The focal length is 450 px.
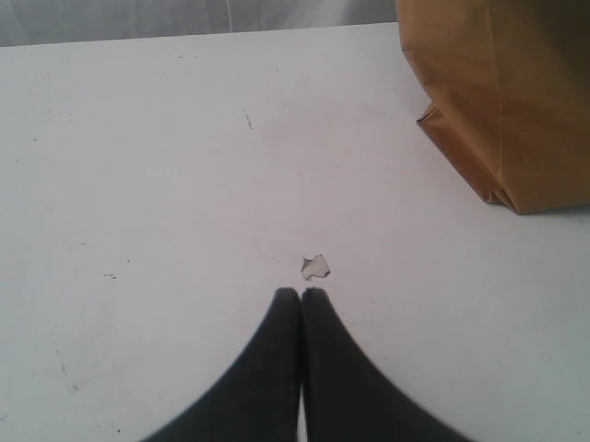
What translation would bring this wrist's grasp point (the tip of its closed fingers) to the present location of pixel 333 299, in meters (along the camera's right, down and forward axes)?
(0.026, 0.037, 0.193)

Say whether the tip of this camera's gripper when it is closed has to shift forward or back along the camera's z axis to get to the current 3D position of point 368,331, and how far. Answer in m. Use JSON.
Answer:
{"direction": "forward", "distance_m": 0.173}

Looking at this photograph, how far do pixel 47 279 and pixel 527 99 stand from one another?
1.247 feet

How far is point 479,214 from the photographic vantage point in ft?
1.288

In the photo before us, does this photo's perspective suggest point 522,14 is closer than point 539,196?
Yes

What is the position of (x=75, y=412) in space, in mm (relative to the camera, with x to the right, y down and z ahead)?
(-118, 115, 247)

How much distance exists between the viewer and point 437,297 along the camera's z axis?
31.7cm

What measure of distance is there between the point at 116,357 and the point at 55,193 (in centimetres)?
18.8

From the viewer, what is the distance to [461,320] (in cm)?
30.2

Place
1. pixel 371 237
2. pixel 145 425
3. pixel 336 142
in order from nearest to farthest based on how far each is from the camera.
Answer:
pixel 145 425 → pixel 371 237 → pixel 336 142

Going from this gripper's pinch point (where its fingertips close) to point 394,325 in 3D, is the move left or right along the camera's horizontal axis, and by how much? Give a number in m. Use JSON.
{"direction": "right", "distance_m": 0.064}

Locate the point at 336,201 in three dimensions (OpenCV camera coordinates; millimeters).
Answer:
(38, 1, 398)

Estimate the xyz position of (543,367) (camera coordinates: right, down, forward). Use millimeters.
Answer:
(151, 101, 277)

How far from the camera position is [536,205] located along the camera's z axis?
0.390 m

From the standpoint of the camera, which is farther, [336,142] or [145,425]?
[336,142]

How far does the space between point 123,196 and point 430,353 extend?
276mm

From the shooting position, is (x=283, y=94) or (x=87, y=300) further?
(x=283, y=94)

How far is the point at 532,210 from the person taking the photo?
0.392 metres

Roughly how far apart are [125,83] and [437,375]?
0.492 meters

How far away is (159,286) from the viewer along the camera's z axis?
1.041 ft

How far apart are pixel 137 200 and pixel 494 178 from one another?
0.323 m

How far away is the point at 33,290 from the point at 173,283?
9.3cm

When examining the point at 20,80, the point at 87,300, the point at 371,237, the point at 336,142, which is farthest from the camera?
the point at 20,80

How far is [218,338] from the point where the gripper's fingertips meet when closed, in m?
0.182

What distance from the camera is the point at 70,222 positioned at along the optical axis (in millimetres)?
369

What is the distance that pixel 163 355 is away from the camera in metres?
0.276

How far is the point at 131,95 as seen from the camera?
546mm
